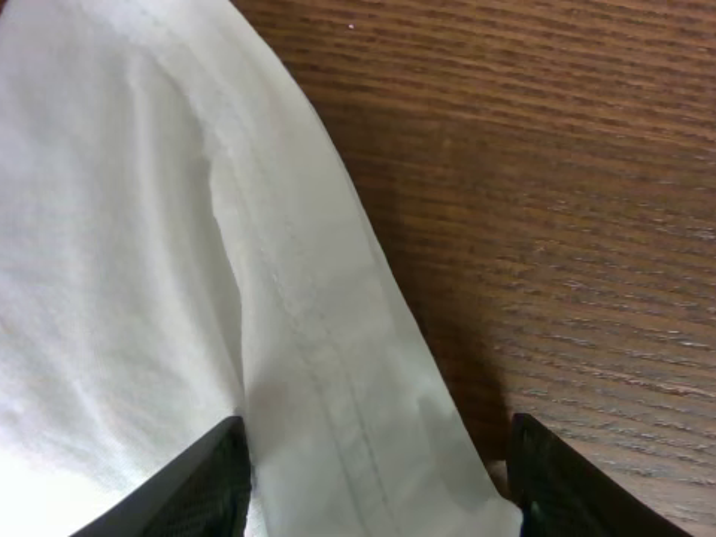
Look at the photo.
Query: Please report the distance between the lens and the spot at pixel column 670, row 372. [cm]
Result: approximately 9.5cm
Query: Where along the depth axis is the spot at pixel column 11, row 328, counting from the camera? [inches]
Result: approximately 4.2in
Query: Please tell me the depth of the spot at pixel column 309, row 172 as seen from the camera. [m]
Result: approximately 0.098m
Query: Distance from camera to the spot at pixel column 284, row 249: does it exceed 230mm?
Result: no
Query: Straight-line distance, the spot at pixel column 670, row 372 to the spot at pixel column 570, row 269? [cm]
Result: approximately 2.9cm
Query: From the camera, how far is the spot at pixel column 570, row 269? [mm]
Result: approximately 97mm
